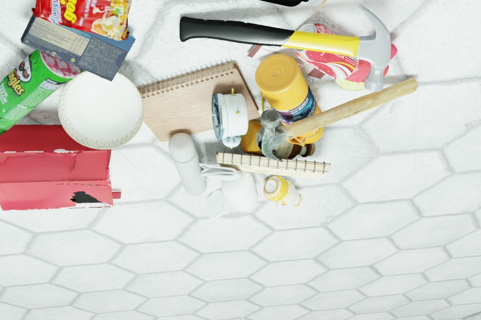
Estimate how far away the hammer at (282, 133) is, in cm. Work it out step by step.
Edge pixels: (262, 153), (414, 78)
Actual size parallel to the image plane: about 30.4 cm
Size in the image = sqrt((414 - 262)^2 + (153 - 78)^2) = 169 px
Focal length: about 520 px
Distance from the camera = focal length * actual size / size in the image = 520 * 30.4 / 169 = 93.5 cm
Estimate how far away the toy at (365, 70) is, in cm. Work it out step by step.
Edge pixels: (339, 86), (396, 48)
Actual size parallel to the image plane: about 12.1 cm
Size in the image = sqrt((396 - 339)^2 + (86 - 48)^2) = 69 px
Distance from the camera = focal length * actual size / size in the image = 520 * 12.1 / 69 = 91.2 cm
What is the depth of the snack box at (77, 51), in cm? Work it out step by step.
Edge pixels: (30, 20), (124, 59)
Actual size parallel to the image plane: about 15.5 cm
Size in the image = sqrt((124 - 30)^2 + (59 - 20)^2) = 102 px
Distance from the camera = focal length * actual size / size in the image = 520 * 15.5 / 102 = 79.0 cm
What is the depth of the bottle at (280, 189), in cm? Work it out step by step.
Edge pixels: (263, 185), (301, 199)
Actual size parallel to the image plane: about 9.8 cm
Size in the image = sqrt((301 - 263)^2 + (199 - 185)^2) = 40 px
Distance from the camera = focal length * actual size / size in the image = 520 * 9.8 / 40 = 127.4 cm
